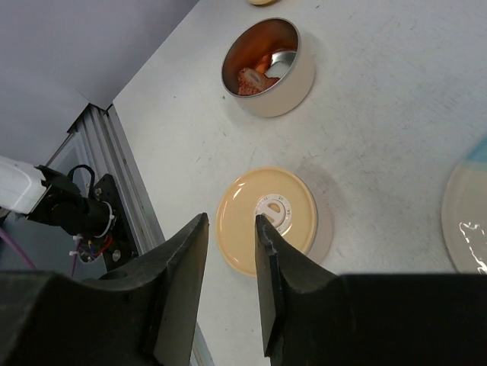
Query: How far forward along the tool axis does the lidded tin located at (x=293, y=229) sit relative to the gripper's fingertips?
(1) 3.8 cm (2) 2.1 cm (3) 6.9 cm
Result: 3
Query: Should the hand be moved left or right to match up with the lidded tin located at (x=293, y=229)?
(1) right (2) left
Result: 1
